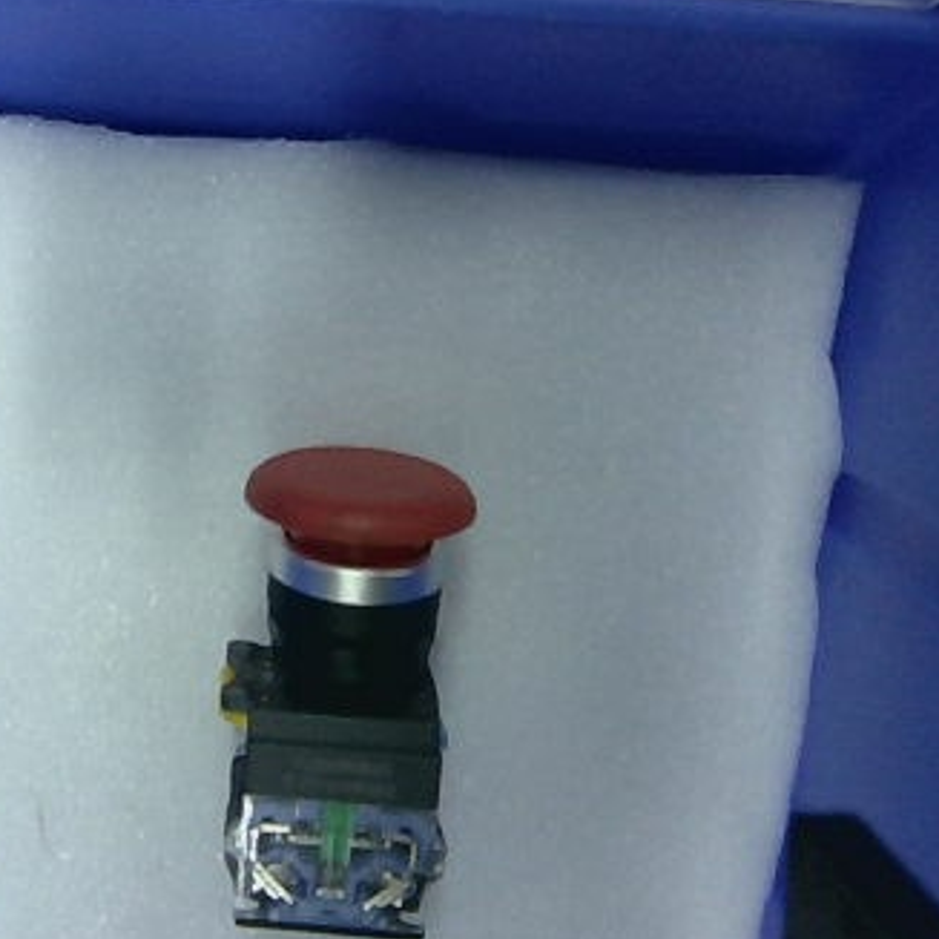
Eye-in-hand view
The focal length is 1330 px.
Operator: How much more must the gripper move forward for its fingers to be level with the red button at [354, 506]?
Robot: 5.6 cm
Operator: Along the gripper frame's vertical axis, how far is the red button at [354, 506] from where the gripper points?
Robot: 2.8 cm up
